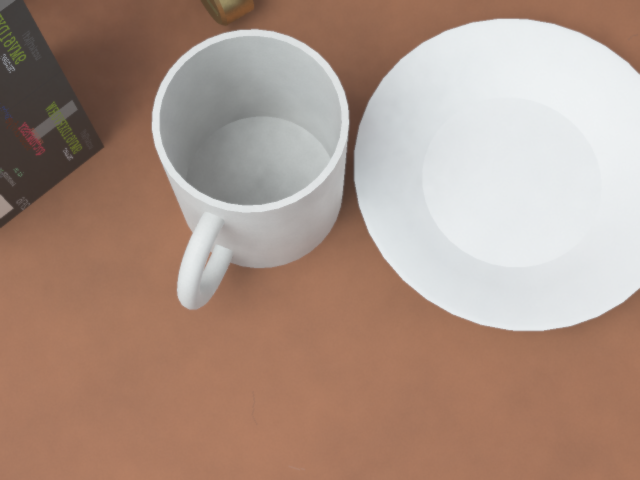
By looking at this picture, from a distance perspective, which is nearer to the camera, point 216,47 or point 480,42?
point 216,47

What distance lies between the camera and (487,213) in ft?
1.665

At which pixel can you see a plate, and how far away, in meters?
(507, 174), 0.513 meters

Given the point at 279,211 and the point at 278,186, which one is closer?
the point at 279,211

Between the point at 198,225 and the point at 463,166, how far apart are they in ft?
0.516

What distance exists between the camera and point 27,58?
405mm

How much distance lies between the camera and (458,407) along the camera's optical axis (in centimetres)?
48.5

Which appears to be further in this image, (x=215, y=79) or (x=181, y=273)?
(x=215, y=79)

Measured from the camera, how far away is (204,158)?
1.687 feet

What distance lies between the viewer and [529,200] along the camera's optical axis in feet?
1.671

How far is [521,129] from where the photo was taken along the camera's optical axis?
1.706ft

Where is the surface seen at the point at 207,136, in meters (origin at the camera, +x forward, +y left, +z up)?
(0.516, 0.058, 0.053)

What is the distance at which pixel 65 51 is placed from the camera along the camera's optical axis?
53.5 cm

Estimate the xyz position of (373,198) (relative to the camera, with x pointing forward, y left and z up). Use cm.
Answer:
(49.3, -2.6, 2.0)

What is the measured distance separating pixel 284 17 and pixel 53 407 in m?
0.236

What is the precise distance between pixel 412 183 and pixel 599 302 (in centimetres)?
10.9

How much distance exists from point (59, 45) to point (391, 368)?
246mm

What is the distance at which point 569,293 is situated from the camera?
485 mm
